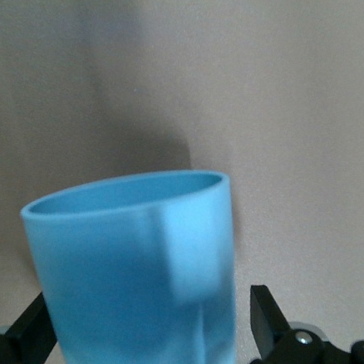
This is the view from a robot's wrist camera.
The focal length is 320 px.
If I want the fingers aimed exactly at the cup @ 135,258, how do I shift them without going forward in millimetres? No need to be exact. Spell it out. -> Left: four millimetres, then up: forty millimetres
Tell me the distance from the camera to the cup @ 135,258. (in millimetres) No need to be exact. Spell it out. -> One hundred three millimetres
